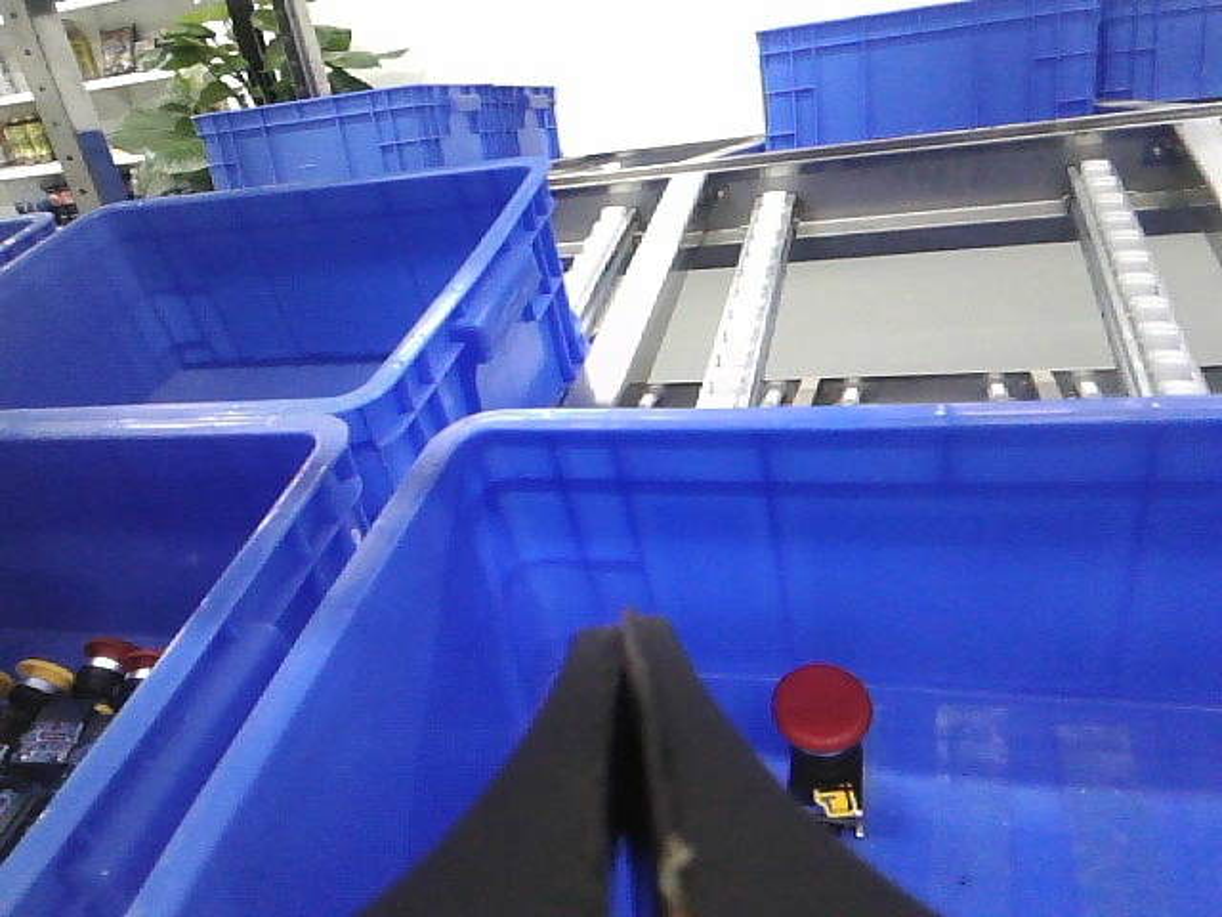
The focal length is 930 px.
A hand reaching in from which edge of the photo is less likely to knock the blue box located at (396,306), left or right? Right
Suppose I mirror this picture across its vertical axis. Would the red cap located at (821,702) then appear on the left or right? Left
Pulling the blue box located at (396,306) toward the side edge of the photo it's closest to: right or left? Left
